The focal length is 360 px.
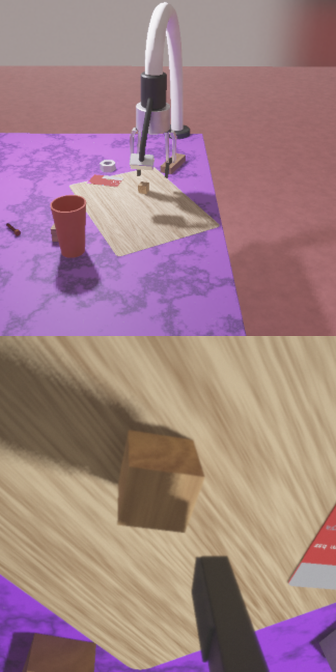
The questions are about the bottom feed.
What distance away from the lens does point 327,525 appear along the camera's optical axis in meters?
0.15

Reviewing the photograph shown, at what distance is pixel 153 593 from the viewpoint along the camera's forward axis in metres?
0.17

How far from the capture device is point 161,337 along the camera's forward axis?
0.10 meters

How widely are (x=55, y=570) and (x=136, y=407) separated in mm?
84

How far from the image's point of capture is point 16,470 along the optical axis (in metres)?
0.12

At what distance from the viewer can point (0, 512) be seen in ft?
0.44

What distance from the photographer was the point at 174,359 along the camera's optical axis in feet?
0.35

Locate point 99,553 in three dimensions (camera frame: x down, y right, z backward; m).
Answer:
(0.021, -0.029, -0.152)

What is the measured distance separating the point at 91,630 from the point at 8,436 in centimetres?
11.5

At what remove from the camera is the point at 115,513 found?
14.0 cm

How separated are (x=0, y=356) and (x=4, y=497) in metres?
0.05

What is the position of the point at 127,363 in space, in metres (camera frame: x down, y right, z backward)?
(-0.041, -0.012, -0.105)

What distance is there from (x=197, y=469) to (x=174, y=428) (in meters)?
0.02

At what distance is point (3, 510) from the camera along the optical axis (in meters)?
0.13

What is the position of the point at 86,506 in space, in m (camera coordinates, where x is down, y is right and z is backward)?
(0.001, -0.031, -0.136)

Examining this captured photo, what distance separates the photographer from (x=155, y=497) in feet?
0.35
